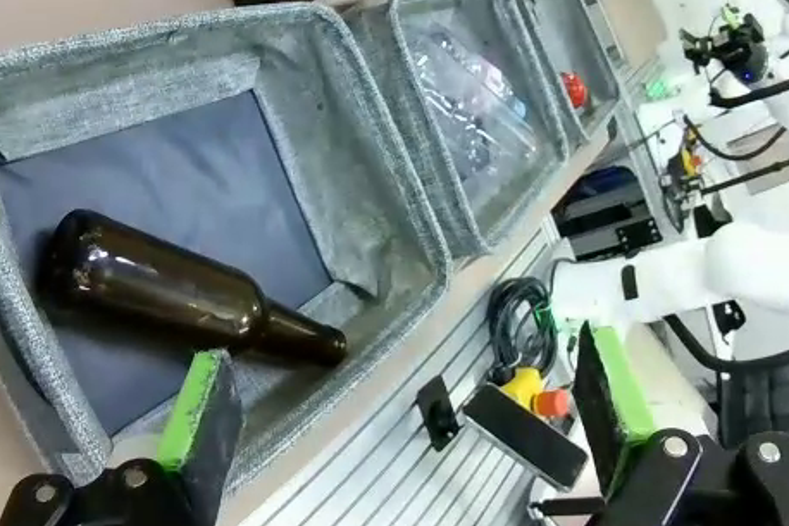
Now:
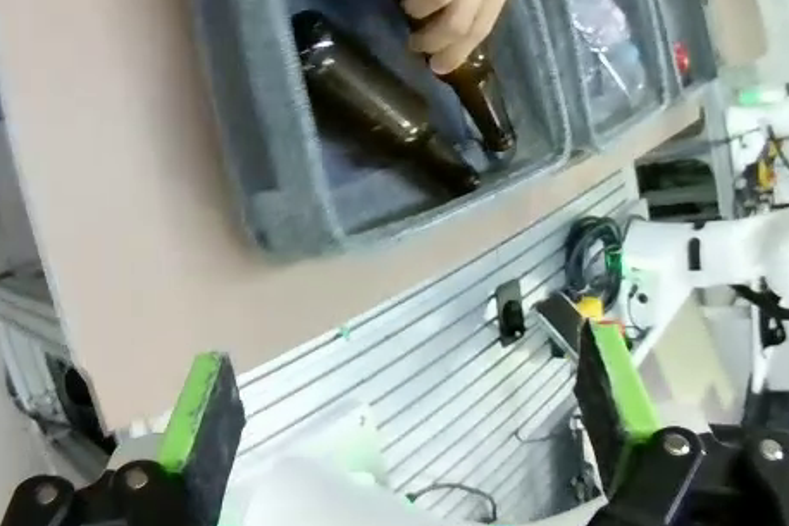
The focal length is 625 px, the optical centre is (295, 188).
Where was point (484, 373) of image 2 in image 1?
[425, 482]
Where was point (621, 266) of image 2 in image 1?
[553, 320]
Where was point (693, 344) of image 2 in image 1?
[648, 372]
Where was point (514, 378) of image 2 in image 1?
[458, 477]
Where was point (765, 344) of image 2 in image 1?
[725, 330]
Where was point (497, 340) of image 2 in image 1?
[429, 447]
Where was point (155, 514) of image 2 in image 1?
on the gripper
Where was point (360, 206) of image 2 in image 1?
hidden
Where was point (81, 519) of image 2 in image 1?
on the gripper
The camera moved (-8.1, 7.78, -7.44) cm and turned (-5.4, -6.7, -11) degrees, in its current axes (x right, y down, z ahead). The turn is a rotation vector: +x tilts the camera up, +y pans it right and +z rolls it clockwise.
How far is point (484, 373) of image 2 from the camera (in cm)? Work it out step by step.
Same point in image 1: (425, 482)
Lens distortion: too large to triangulate
Depth ≈ 76.5 cm
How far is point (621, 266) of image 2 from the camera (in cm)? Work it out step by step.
Same point in image 1: (553, 320)
Lens distortion: too large to triangulate
Depth ≈ 96.6 cm
